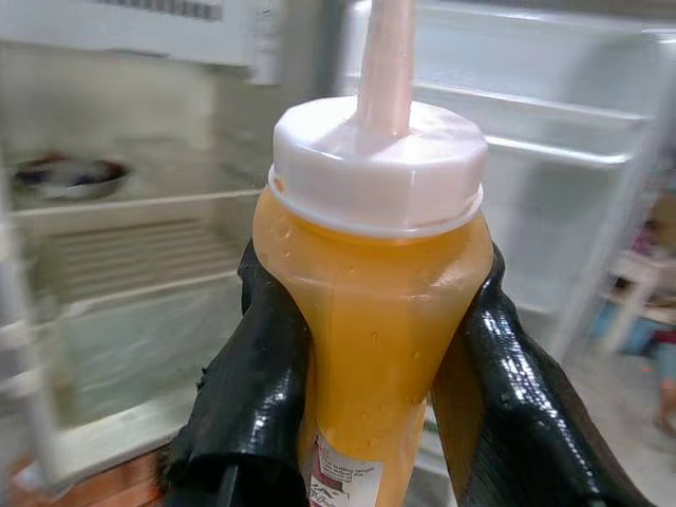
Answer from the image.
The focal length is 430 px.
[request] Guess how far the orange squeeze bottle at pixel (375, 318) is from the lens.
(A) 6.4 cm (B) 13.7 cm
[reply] A
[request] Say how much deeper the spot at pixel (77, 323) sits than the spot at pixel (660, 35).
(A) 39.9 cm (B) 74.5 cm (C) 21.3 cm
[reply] C
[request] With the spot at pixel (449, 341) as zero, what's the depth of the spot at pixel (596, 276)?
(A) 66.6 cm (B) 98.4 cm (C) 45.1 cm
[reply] C
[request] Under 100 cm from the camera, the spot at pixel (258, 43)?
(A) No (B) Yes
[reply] B
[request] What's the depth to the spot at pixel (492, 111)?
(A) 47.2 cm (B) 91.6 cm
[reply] A
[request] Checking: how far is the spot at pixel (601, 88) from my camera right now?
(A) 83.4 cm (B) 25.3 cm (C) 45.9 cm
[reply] C
